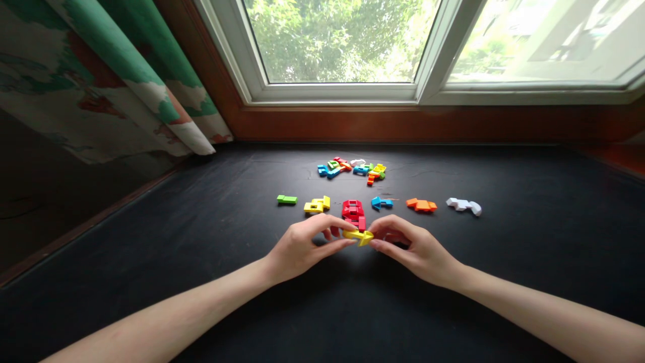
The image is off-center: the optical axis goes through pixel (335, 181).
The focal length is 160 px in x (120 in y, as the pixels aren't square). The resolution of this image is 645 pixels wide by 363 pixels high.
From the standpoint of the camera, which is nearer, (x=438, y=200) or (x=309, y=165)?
(x=438, y=200)

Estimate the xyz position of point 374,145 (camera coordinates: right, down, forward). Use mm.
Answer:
(140, -170, 565)

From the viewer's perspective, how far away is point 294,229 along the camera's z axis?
0.194 metres

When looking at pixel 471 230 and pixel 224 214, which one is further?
pixel 224 214

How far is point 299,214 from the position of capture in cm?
30.7

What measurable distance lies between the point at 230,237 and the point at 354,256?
0.210m

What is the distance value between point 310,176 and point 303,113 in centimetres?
35.5

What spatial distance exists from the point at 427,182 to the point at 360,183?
16.2 centimetres

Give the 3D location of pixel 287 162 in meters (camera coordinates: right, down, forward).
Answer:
(-0.139, -0.074, 0.461)

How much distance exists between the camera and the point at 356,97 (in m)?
0.495

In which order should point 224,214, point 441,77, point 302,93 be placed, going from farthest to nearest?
point 302,93 > point 441,77 > point 224,214

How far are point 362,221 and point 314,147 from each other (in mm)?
395

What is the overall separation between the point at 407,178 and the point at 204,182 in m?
0.502

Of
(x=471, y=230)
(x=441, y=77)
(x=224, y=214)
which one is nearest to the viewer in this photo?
(x=471, y=230)

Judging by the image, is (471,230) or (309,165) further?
(309,165)

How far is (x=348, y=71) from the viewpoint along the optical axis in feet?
11.075

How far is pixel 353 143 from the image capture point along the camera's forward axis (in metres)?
0.588

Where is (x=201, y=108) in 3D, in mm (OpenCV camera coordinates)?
(-367, -266, 432)

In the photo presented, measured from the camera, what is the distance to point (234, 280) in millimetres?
182

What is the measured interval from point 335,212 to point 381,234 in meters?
0.103

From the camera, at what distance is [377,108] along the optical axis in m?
0.484

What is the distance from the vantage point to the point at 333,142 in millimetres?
592

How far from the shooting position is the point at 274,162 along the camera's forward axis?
0.458 meters
